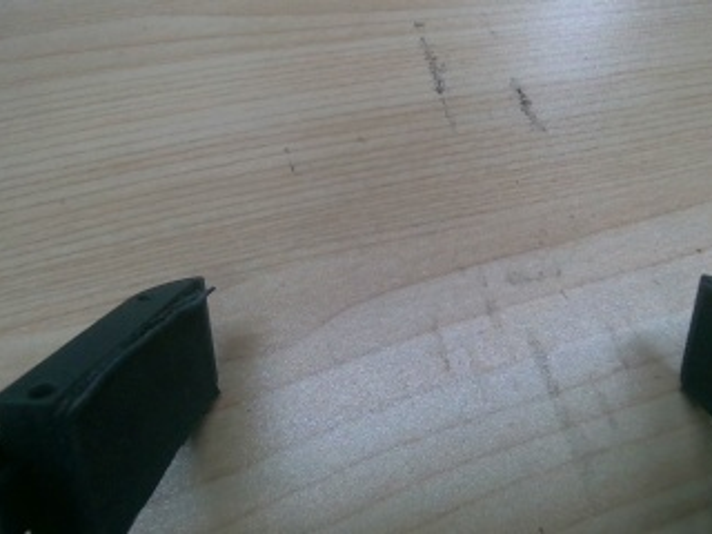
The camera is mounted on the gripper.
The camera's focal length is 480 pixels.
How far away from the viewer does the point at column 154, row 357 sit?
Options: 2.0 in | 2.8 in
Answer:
2.8 in
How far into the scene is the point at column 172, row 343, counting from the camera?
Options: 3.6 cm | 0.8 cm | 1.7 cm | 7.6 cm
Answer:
7.6 cm
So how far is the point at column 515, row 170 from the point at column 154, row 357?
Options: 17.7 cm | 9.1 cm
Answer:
9.1 cm
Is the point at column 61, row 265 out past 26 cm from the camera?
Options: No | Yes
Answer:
No
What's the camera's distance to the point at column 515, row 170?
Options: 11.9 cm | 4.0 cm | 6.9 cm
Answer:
11.9 cm
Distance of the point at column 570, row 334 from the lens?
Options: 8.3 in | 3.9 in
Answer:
3.9 in
